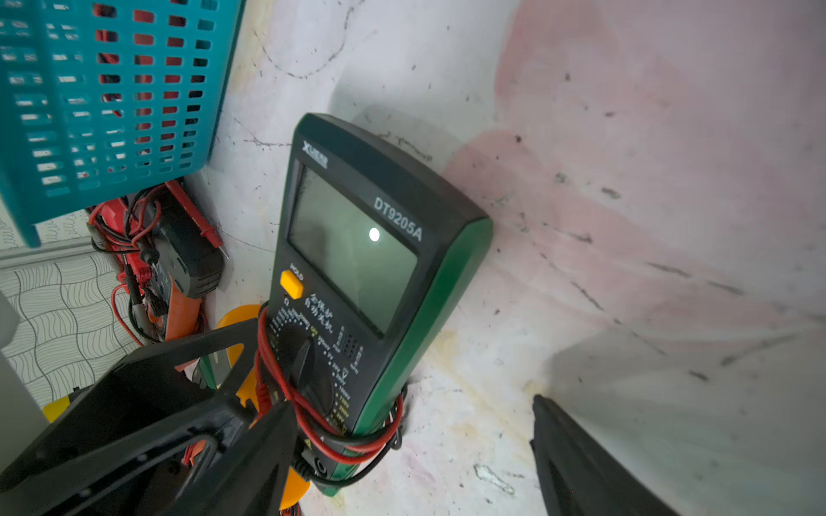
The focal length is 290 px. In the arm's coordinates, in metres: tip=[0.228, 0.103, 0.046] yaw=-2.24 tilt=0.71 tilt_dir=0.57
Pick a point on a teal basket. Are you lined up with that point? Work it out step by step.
Teal basket: at (113, 72)
Where the gripper would land if lowered vertically: (461, 368)
Offset right in the picture ≈ -0.160 m
Offset up in the picture ≈ 0.117 m
Picture right, in the arm's axes = (cos(yaw), sin(yaw)) = (cos(-2.24), sin(-2.24)) = (-0.620, -0.784)
Picture up, in the arm's axes = (-sin(yaw), cos(yaw)) = (0.784, -0.620)
Move = offset right × picture right + offset up × picture up = -0.160 × (-0.620, -0.784) + 0.117 × (0.784, -0.620) = (0.191, 0.053) m
Goal = tip + move = (0.228, 0.103) + (0.191, 0.053) = (0.419, 0.156) m
Distance to move = √(0.191² + 0.053²) = 0.198 m
Lined up (within 0.02 m)? 0.198 ≥ 0.02, so no
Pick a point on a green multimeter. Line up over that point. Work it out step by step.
Green multimeter: at (385, 237)
Where the gripper would land if lowered vertically: (461, 368)
Offset right in the picture ≈ -0.011 m
Offset up in the picture ≈ 0.055 m
Picture right, in the arm's axes = (cos(yaw), sin(yaw)) = (cos(-2.24), sin(-2.24)) = (-0.620, -0.784)
Picture up, in the arm's axes = (-sin(yaw), cos(yaw)) = (0.784, -0.620)
Move = offset right × picture right + offset up × picture up = -0.011 × (-0.620, -0.784) + 0.055 × (0.784, -0.620) = (0.050, -0.025) m
Goal = tip + move = (0.228, 0.103) + (0.050, -0.025) = (0.278, 0.078) m
Distance to move = √(0.050² + (-0.025)²) = 0.056 m
Lined up before the move (within 0.02 m)? 0.056 ≥ 0.02, so no
